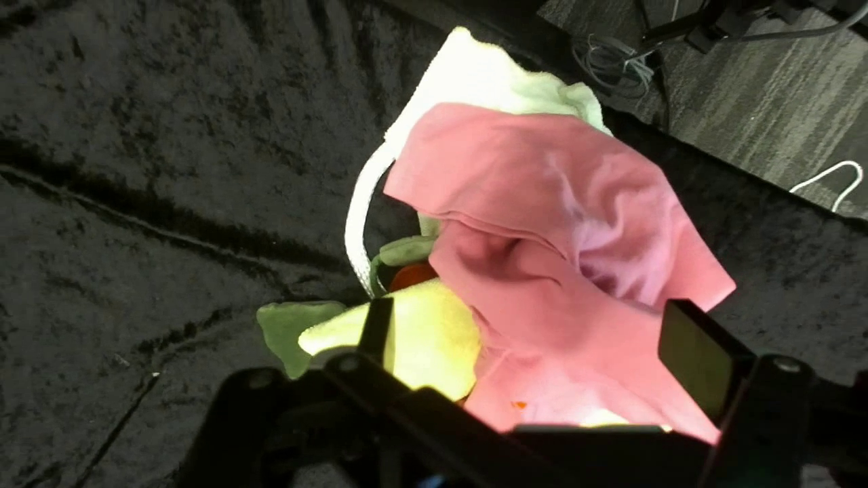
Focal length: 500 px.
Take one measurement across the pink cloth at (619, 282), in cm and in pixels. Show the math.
True size ≈ 17.2 cm
Endpoints: (430, 261), (727, 294)
Size in pixels = √((727 - 430)² + (294 - 261)²) = 299 px
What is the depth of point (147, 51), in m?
0.349
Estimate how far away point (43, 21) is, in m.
0.343
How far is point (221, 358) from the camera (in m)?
0.408
